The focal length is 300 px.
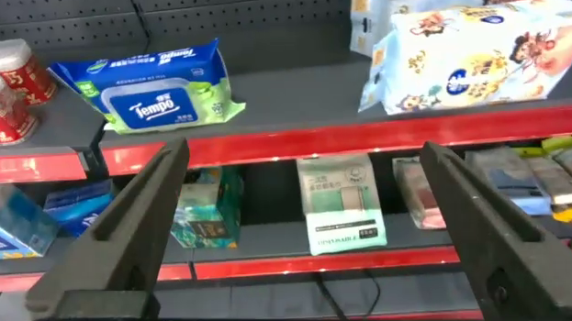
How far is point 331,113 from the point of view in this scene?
16.06 inches

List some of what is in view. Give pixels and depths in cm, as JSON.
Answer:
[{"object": "blue pack", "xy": [147, 80], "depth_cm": 34.8}]

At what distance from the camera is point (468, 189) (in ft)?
0.328

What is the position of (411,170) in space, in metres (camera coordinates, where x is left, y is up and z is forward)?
(-0.324, -0.025, 0.782)

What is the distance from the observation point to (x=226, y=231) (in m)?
0.645

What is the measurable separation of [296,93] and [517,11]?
0.271 meters

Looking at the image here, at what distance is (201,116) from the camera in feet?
1.298

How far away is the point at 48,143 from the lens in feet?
1.311

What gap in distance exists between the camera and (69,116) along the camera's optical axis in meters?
0.439

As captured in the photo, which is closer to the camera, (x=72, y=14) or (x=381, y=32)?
(x=381, y=32)

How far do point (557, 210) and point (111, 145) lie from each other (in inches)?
37.27

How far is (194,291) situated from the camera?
964 millimetres

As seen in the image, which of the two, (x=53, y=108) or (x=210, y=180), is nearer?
(x=53, y=108)

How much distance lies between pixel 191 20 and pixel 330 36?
0.258 meters

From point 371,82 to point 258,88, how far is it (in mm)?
169

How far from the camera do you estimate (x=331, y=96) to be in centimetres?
43.2

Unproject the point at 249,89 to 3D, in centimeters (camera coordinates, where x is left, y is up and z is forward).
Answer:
(5.5, 10.7, 46.0)

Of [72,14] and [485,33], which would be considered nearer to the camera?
[485,33]
